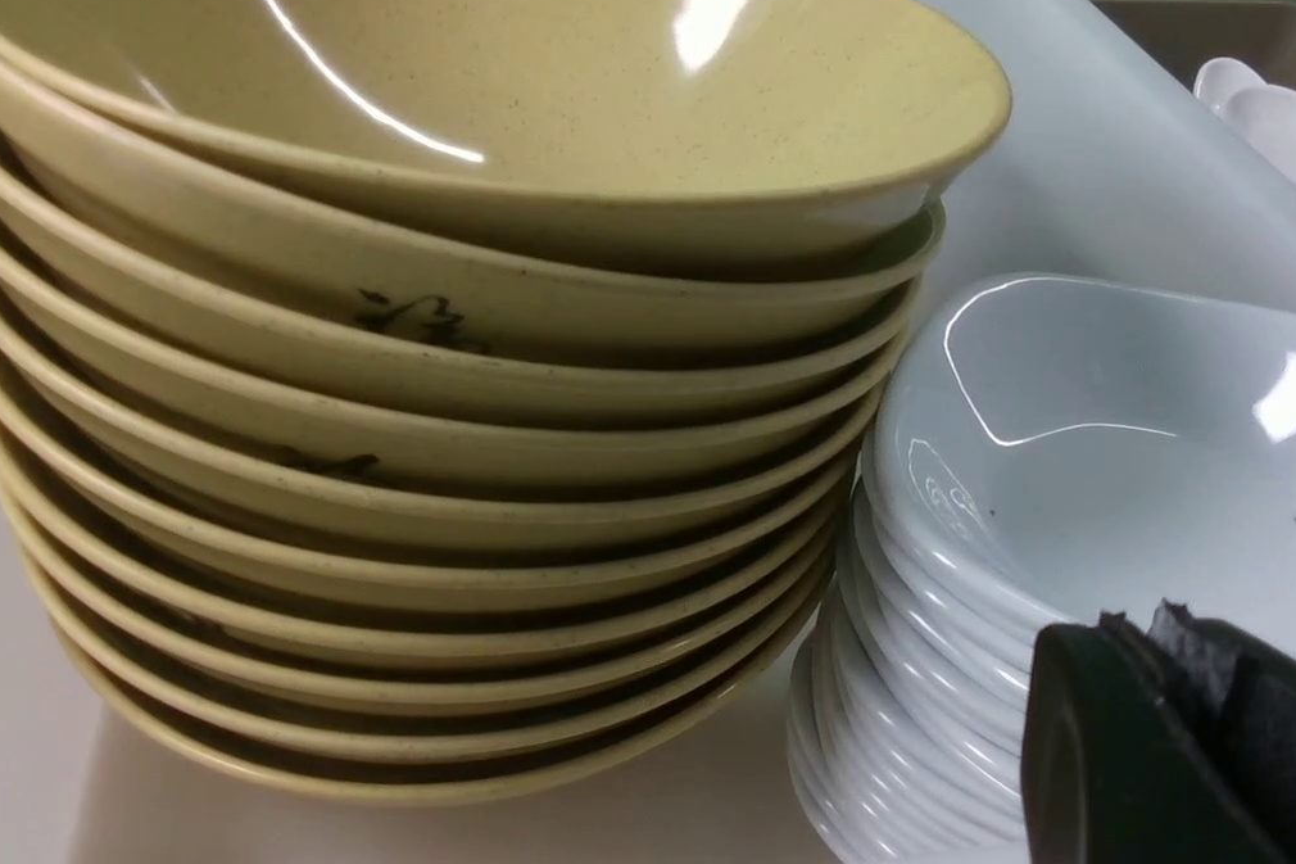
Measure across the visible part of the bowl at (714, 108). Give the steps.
Real size ≈ 17.8 cm
Opposite edges: (94, 109), (1009, 109)
Size in the image = 1009 − 94 = 915 px
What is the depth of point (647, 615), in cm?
23.7
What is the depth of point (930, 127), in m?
0.28
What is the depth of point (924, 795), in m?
0.26
